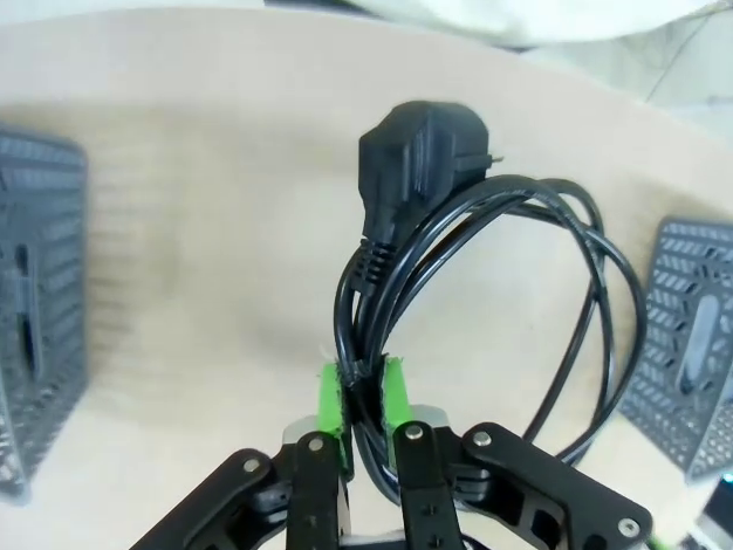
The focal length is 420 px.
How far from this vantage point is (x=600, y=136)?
0.30 m

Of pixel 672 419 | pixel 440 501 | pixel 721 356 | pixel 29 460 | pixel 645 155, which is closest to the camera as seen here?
pixel 440 501

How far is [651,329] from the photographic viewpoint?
31.9cm

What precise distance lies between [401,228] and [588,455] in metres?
0.39

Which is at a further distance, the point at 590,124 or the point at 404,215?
the point at 590,124

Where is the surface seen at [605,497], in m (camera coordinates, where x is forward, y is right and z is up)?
(0.074, 0.053, -0.049)

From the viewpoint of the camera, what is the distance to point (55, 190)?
205 millimetres

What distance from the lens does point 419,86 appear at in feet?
0.89

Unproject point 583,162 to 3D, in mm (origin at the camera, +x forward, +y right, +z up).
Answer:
(302, 174, 91)

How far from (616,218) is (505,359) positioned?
15.6 centimetres

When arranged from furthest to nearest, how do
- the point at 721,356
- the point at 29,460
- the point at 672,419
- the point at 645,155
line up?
the point at 645,155 → the point at 672,419 → the point at 721,356 → the point at 29,460

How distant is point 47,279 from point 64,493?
9.91 inches

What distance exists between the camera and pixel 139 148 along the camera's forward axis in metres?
0.25

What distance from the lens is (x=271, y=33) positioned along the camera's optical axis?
249 mm

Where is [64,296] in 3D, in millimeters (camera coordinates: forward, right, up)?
(235, -202, -13)

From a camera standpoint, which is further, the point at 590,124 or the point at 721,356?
the point at 590,124

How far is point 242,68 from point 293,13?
5.2cm

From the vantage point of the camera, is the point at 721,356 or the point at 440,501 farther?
the point at 721,356

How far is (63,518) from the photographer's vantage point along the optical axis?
30.7 cm

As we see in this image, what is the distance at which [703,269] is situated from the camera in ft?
0.87

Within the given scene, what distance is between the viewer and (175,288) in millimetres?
278

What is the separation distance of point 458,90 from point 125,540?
0.51m

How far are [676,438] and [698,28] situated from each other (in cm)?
105.7
